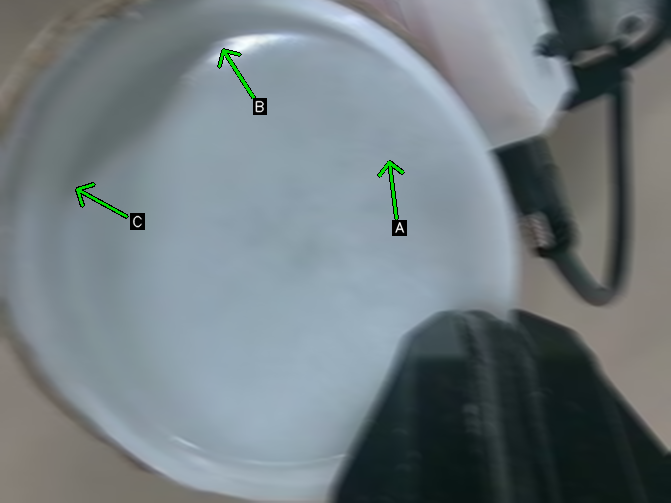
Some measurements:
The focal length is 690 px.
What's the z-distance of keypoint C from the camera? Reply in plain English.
The range from the camera to keypoint C is 4.0 in.
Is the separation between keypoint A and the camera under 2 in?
no
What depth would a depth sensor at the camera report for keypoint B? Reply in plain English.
From the lens, keypoint B is about 3.9 in away.
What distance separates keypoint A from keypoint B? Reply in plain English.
Keypoint A and keypoint B sit about 1.1 in from each other.
